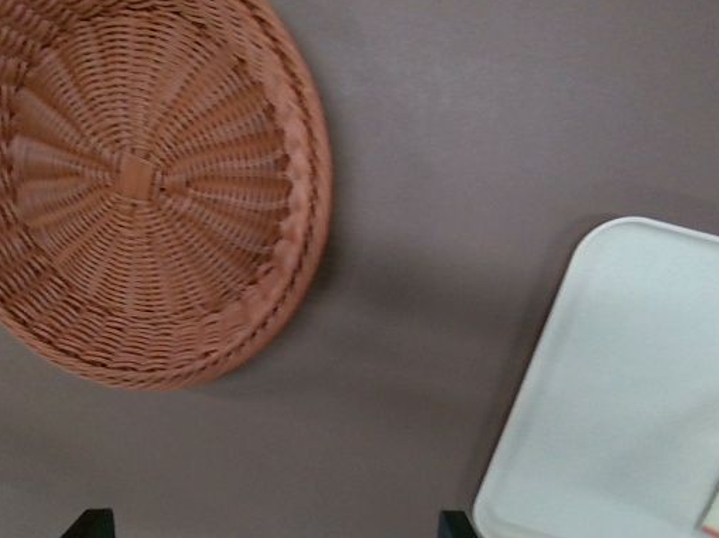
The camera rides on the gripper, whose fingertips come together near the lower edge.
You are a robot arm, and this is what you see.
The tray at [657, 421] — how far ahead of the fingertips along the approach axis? About 8.6 in along the axis.
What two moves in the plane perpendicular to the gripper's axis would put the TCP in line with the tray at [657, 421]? You'd move 9.9 in right and 1.6 in down.
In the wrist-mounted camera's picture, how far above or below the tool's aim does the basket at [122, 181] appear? I'd say 5.1 in up.
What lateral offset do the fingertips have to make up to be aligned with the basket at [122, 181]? Around 5.2 in left.
